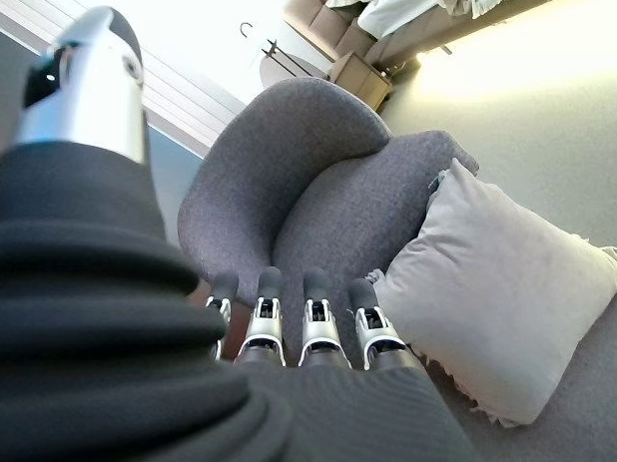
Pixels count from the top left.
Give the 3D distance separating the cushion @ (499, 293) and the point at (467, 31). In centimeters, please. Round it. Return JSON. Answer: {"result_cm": 123}
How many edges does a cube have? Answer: 12 edges
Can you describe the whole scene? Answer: A robot hand with dark fingers reaches into a carpeted room, seen at a tilted angle. A rounded grey armchair is in front of it, with a pale pillow to the right. Brown furniture with white fabric on it and a bright glow on the floor are in the background.
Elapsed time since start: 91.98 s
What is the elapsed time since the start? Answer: 91.98 s
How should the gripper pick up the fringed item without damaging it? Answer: Grasp a thick part of its body gently and avoid pulling on the fringe.
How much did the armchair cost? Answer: Can't tell from the photo.
